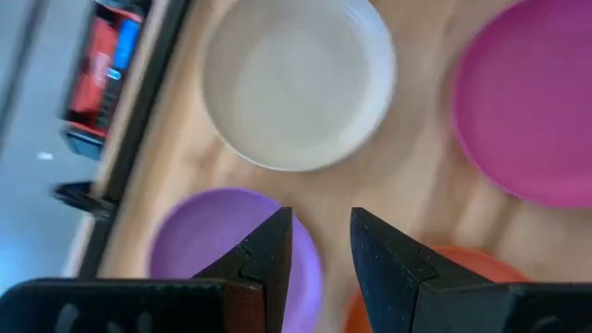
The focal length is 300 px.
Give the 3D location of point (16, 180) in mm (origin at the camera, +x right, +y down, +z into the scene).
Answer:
(-1342, 56, 1411)

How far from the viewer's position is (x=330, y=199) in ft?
1.066

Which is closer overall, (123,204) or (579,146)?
(579,146)

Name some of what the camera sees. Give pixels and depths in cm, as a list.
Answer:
- cream-white plate [298,84]: 32.7 cm

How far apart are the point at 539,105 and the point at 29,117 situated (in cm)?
187.3

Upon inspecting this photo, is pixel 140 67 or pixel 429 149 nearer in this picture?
pixel 429 149

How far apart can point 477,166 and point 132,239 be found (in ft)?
1.278

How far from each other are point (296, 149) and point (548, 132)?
0.815ft

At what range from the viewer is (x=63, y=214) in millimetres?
1371

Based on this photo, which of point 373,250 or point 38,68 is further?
point 38,68

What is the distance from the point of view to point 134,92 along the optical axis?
0.346 m

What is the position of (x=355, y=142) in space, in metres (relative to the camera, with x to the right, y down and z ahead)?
(0.056, -0.026, 0.293)

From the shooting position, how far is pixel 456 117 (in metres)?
0.284

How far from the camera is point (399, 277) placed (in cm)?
6.7

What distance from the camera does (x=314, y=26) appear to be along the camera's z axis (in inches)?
12.74

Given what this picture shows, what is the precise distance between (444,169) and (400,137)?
0.055 meters

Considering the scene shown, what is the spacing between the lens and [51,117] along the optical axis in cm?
137.3

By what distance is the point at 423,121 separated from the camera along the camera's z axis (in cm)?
30.9
